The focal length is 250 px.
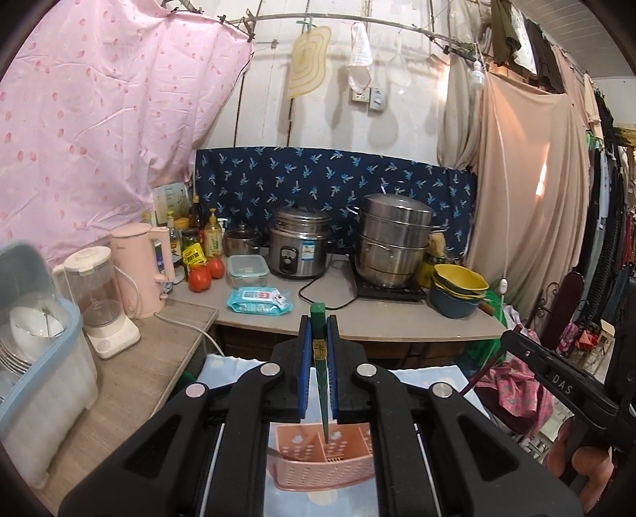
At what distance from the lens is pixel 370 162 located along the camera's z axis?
105.2 centimetres

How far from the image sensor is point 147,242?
0.520m

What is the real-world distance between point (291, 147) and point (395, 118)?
569 millimetres

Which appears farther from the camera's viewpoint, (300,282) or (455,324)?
(300,282)

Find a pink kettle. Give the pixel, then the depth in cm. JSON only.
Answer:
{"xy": [139, 269], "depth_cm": 51.0}

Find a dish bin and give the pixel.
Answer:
(36, 358)

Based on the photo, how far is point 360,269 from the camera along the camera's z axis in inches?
36.32

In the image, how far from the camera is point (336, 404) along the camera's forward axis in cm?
6.5

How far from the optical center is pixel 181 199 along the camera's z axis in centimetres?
102.4

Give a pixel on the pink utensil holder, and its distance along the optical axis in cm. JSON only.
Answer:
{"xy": [324, 463], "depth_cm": 21.8}

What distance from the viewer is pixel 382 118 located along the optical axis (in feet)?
3.544

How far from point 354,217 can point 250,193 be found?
52.1cm

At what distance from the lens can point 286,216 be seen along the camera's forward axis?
89.3cm

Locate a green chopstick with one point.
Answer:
(320, 370)

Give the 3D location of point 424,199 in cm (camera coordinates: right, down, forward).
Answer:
(52.6, -29.4, 111.3)

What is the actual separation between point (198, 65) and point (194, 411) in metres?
1.175

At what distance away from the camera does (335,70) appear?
987 mm

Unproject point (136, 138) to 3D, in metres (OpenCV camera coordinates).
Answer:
(-0.634, -0.416, 0.595)

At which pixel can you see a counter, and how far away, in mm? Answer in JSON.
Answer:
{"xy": [397, 322], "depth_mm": 751}

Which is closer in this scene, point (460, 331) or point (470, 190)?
point (460, 331)

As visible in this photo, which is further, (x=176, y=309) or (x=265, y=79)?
(x=265, y=79)

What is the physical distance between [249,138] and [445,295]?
1.151m

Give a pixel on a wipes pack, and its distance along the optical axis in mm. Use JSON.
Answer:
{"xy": [258, 300], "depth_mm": 719}
